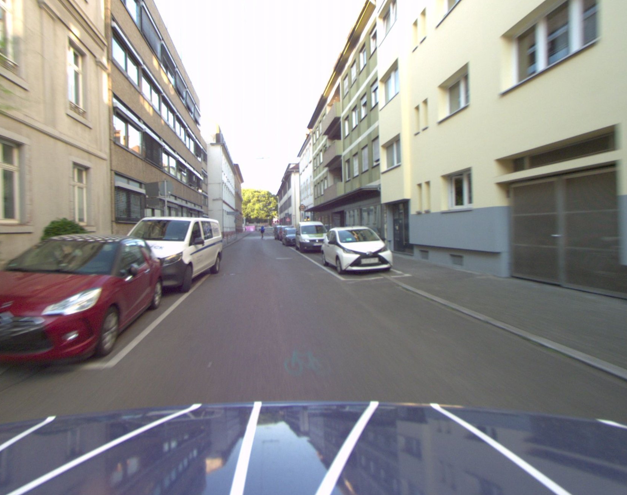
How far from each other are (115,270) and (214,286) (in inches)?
200

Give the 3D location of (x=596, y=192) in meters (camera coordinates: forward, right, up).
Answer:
(7.15, 5.00, 1.02)

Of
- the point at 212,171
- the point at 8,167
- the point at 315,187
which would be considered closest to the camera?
the point at 8,167

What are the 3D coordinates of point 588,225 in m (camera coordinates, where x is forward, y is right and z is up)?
(7.40, 5.01, 0.45)

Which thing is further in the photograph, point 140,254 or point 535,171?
point 535,171

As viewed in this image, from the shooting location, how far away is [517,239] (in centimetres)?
923

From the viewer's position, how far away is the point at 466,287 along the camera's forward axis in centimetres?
906

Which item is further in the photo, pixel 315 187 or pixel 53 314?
pixel 315 187

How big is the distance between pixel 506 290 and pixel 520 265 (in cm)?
103

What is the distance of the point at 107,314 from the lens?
3945mm

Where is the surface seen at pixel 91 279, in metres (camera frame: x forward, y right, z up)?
(4.20, -2.99, -0.43)

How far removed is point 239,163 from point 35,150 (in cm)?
7216

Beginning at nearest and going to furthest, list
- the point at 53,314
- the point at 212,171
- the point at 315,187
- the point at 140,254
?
the point at 53,314, the point at 140,254, the point at 315,187, the point at 212,171

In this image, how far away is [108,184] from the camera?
37.2 feet

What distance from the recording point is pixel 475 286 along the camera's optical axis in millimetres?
9125

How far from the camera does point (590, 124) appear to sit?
678 centimetres

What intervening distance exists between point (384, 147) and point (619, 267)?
1070cm

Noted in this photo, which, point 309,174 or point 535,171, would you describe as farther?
point 309,174

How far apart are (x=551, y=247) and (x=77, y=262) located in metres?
9.13

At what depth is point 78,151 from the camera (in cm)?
934

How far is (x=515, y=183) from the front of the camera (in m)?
8.58

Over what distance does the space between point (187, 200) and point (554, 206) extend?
22.5 m

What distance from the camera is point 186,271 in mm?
8054
